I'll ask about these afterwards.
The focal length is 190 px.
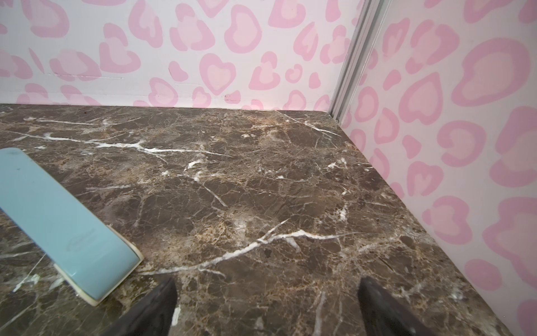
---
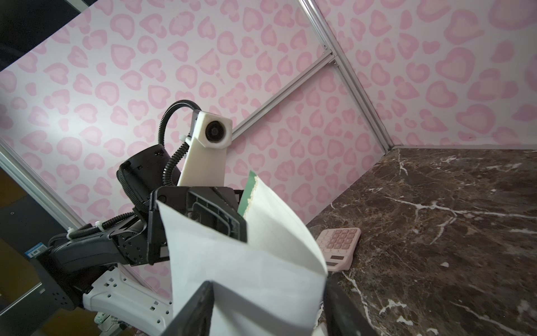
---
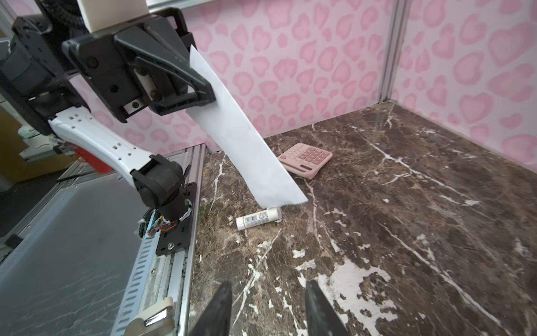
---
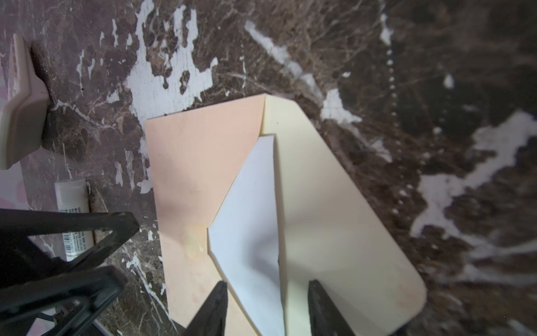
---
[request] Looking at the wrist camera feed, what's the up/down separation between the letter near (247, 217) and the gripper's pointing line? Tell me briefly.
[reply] Roughly 14 mm up.
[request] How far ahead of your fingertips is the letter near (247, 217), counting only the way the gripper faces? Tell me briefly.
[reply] 24 mm along the approach axis.
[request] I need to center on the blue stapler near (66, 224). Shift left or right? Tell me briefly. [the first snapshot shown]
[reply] left
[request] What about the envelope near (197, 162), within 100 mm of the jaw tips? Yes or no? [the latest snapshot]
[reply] yes
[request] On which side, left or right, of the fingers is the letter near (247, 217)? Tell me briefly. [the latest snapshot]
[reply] I'm going with left.
